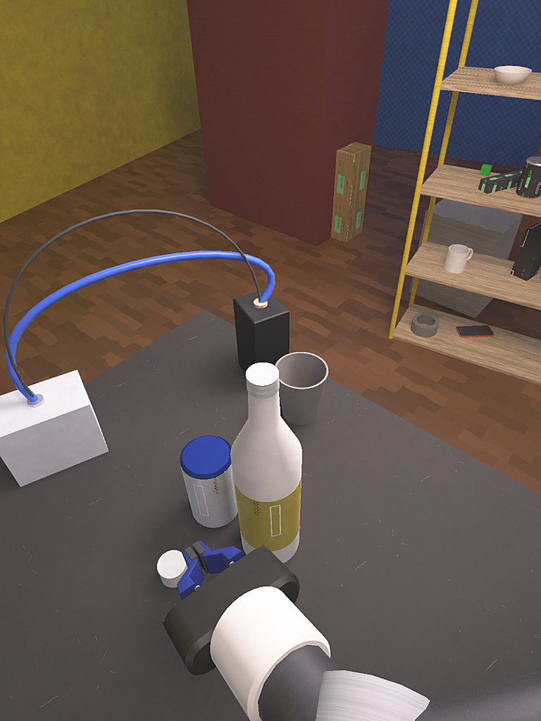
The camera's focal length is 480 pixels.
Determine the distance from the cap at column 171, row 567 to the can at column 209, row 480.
11.9 centimetres
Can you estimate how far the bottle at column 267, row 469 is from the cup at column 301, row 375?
32.6 centimetres
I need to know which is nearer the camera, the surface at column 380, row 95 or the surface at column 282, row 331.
The surface at column 282, row 331
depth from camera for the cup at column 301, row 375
78.7 centimetres
